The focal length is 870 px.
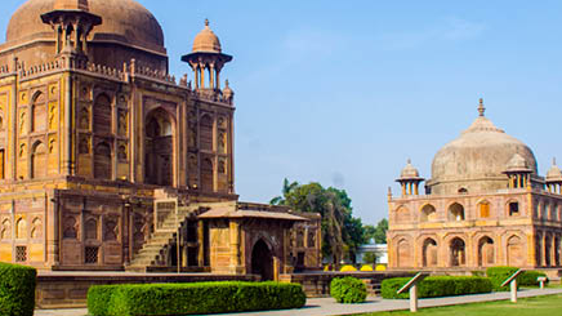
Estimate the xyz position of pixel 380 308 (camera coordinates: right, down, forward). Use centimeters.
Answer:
(321, 485, 2860)

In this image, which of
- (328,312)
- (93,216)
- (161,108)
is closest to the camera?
(328,312)

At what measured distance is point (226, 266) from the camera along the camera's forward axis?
3847 cm

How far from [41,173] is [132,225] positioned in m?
5.11

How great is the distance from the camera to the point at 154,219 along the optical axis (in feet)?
136

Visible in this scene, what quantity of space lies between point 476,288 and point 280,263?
937cm

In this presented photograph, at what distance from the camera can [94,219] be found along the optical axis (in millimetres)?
38606

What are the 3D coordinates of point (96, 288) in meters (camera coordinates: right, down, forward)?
(-5.26, 3.69, 24.98)

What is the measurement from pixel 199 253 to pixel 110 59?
497 inches

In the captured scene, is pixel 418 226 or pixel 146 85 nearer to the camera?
pixel 146 85

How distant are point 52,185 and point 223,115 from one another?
12.3 metres

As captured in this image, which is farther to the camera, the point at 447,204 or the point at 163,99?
the point at 447,204

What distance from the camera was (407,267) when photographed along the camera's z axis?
73449mm

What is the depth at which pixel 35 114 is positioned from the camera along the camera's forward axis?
4182 cm

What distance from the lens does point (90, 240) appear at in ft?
126

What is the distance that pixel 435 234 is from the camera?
2885 inches

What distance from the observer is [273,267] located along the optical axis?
3963 centimetres

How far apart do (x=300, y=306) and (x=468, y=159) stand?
49763 millimetres

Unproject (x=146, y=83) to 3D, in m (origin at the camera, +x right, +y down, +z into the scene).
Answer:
(-6.87, -3.81, 44.28)

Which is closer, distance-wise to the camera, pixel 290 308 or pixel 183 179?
pixel 290 308

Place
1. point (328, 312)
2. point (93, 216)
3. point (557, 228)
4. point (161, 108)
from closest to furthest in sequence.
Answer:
point (328, 312)
point (93, 216)
point (161, 108)
point (557, 228)

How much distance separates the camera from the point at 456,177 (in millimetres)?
76074

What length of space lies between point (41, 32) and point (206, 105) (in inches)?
383
